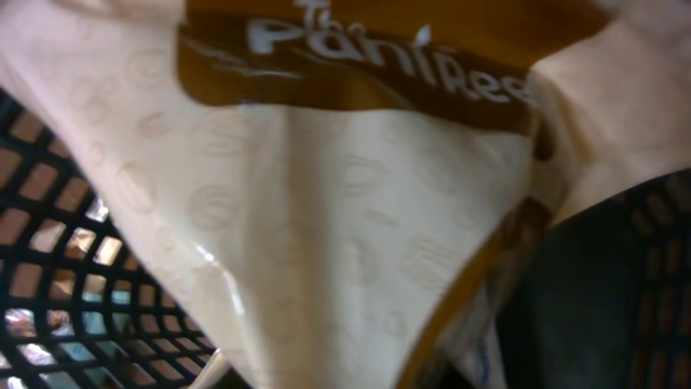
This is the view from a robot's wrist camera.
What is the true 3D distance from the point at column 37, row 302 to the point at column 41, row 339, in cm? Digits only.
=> 3.0
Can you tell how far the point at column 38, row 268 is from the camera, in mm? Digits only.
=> 252
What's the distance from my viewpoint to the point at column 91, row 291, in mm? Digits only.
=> 280
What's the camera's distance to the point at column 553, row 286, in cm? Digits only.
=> 26.1
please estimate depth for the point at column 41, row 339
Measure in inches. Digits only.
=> 9.2
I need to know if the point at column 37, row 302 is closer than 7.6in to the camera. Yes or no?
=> no
